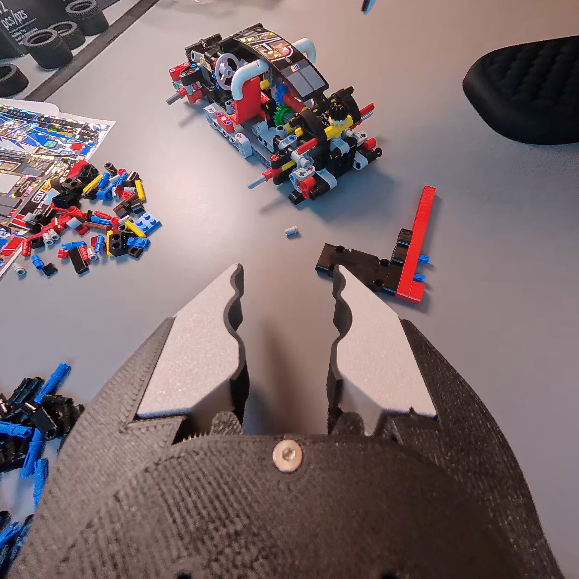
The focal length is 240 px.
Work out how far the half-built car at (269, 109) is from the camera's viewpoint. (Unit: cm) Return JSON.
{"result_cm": 20.1}
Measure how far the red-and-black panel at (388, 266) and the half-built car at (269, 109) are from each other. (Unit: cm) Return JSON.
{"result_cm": 16.0}
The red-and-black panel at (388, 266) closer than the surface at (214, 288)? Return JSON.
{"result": false}
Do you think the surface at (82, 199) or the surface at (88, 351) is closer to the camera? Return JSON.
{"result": "surface at (88, 351)"}
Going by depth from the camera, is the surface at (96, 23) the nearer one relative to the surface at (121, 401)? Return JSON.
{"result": false}
